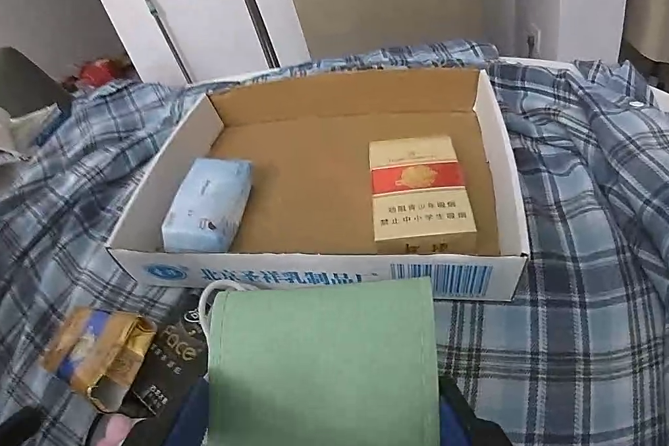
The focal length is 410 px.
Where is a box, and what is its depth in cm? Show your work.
Pixel: (421, 206)
Endpoints: (372, 199), (467, 194)
Apparent size = sqrt((467 - 372)^2 + (199 - 194)^2) = 95 px
Real size: about 5.5 cm
Depth = focal length * real size / apparent size = 410 * 5.5 / 95 = 23.7 cm
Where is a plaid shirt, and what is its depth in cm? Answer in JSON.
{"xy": [627, 355], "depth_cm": 15.9}
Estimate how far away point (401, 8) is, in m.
0.88
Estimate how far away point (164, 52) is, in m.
1.53
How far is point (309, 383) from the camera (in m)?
0.12
